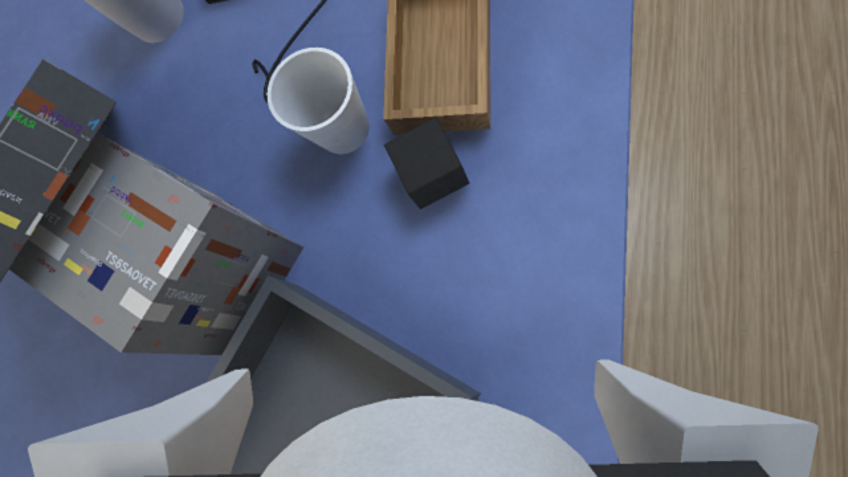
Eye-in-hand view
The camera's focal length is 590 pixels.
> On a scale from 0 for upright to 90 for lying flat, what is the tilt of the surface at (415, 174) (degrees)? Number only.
90
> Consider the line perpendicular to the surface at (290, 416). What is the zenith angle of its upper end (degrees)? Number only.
0
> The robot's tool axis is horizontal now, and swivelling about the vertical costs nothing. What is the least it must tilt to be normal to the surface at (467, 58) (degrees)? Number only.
90
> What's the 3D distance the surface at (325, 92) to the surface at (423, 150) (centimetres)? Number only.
11
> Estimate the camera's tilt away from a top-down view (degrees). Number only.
17
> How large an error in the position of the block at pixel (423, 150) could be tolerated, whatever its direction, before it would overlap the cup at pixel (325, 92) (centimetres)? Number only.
3
